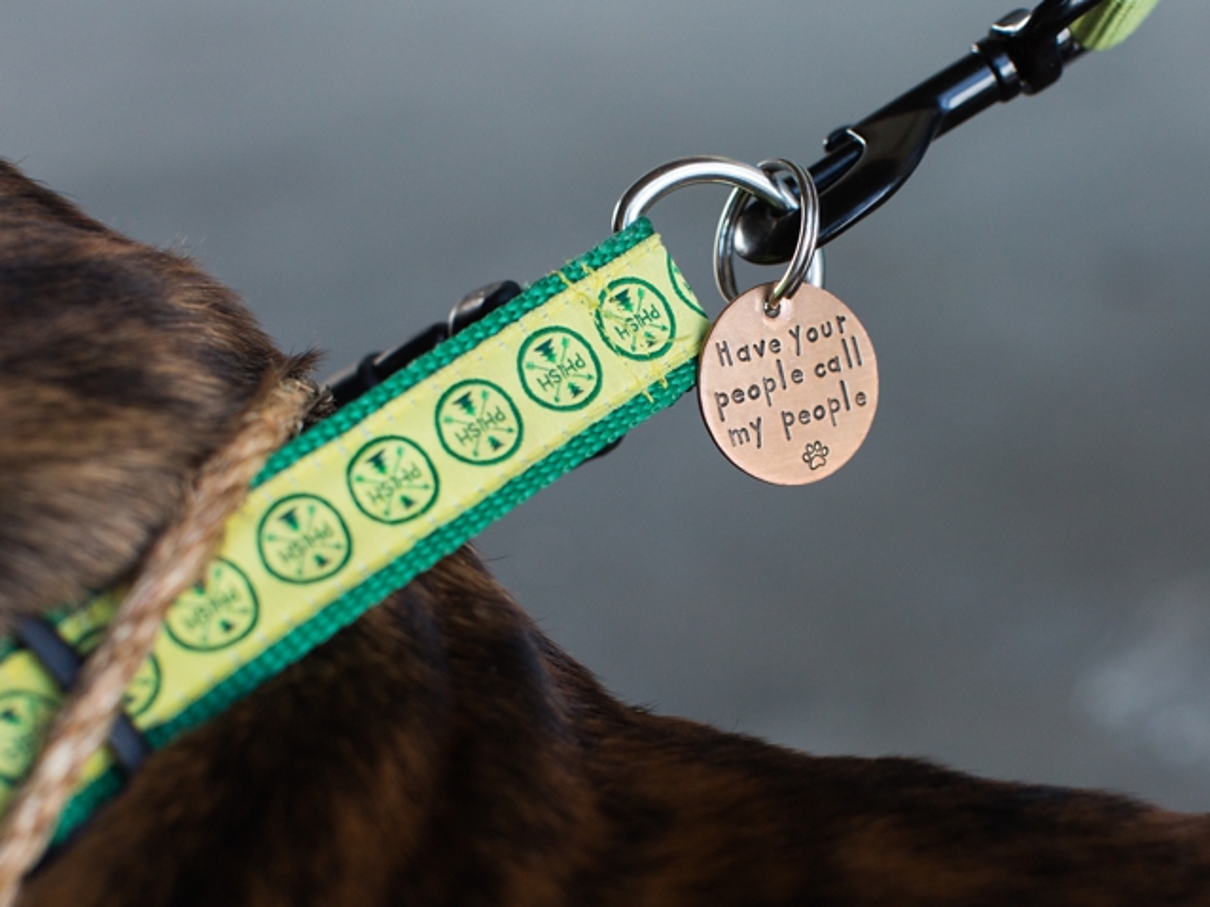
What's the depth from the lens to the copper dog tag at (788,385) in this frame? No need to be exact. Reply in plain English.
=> About 0.32 metres from the camera.
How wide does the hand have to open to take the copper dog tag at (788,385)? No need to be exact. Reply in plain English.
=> Just about 0.03 metres.
